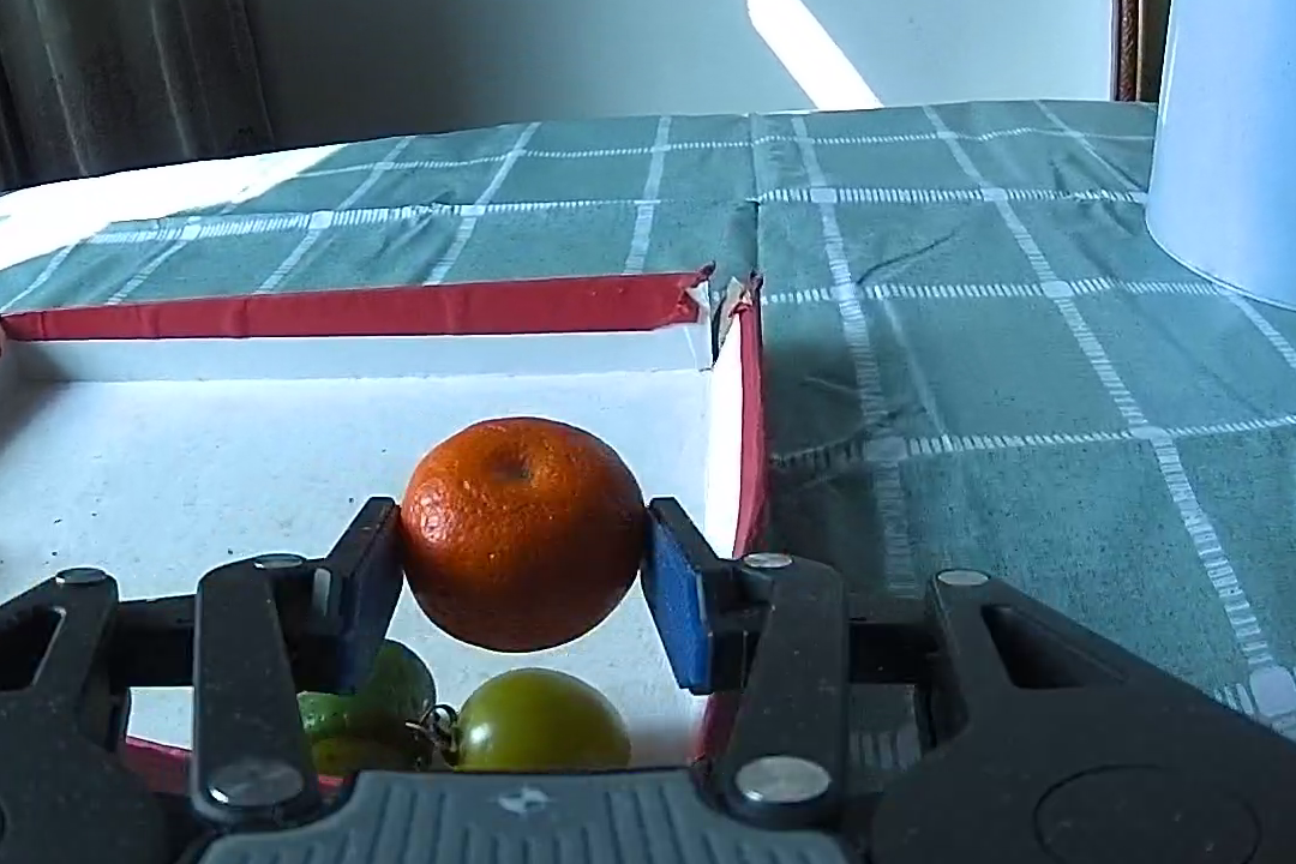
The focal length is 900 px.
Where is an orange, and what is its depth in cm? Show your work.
Location: (520, 514)
Edge pixels: (516, 417), (533, 650)
Size in pixels = √((533 - 516)² + (650 - 417)²) = 234 px
Physical size ≈ 3.5 cm
Depth = focal length · physical size / size in pixels = 900 · 3.5 / 234 = 13.5 cm
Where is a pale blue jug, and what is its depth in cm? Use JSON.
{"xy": [1281, 173], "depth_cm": 25.8}
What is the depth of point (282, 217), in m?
0.492
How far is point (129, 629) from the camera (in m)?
0.085
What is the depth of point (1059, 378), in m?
0.261
